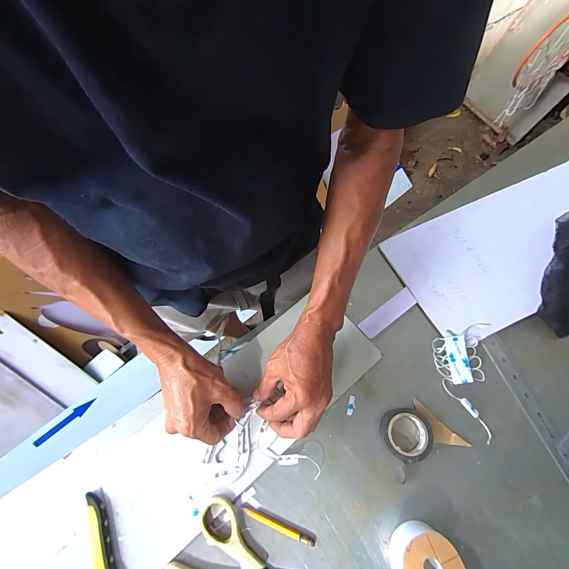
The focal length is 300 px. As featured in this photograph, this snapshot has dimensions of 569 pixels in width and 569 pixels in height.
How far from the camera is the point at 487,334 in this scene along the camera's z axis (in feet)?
1.423

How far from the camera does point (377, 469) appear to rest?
0.377 metres

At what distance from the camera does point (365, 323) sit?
1.475 ft

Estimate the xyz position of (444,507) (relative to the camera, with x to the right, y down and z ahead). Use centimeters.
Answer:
(19.1, 26.7, 36.1)

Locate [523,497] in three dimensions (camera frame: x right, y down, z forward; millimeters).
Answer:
(289, 256, 364)

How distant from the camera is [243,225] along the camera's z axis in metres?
0.299

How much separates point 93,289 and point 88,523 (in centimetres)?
27.7

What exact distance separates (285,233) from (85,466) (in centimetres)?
38.3

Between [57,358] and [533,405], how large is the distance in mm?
1216

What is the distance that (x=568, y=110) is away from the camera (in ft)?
4.797

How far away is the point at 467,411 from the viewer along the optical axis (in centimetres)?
39.6

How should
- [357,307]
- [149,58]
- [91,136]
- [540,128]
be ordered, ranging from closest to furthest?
[149,58] → [91,136] → [357,307] → [540,128]

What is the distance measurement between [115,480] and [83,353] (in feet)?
2.841

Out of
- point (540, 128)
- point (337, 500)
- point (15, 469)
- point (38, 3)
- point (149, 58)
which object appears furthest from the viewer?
point (540, 128)

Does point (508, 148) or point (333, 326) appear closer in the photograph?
point (333, 326)

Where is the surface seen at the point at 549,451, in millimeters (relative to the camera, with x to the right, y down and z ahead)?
(336, 213, 383)

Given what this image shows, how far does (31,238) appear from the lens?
11.51 inches

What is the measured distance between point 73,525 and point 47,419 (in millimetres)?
879

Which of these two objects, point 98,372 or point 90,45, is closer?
point 90,45

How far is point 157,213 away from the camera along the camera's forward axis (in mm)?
271

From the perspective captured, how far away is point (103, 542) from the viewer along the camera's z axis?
33.9 centimetres

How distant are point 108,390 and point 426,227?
1136mm

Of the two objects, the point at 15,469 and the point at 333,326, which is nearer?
the point at 333,326
